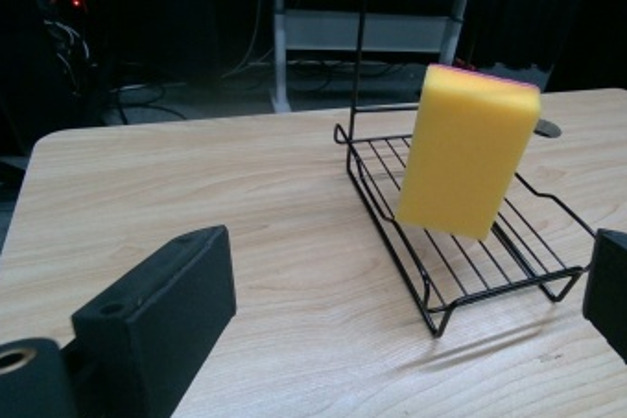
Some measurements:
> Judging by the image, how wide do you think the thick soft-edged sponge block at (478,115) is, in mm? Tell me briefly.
67 millimetres wide.
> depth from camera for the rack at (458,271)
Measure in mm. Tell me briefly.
Estimated at 321 millimetres.
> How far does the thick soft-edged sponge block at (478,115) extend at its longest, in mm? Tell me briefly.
My estimate is 109 millimetres.
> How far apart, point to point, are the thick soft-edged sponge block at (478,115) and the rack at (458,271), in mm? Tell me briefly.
Around 135 millimetres.
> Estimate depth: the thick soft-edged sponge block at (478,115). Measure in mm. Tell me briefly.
Estimated at 233 millimetres.
